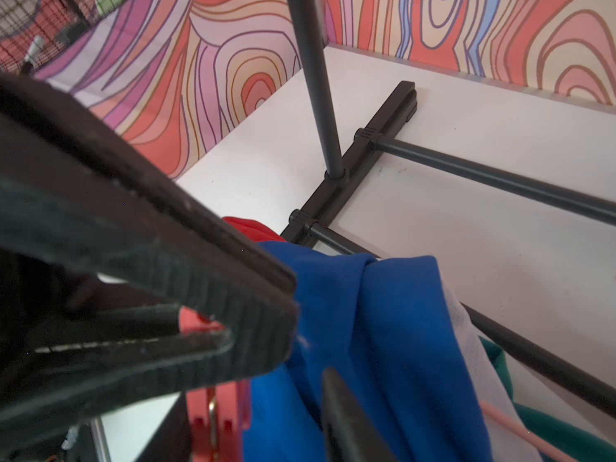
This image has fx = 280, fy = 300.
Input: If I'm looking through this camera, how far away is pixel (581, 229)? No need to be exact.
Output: 34 centimeters.
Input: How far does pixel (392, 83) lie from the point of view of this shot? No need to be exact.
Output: 52 centimeters.
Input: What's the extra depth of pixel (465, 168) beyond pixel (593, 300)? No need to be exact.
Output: 7 centimeters.
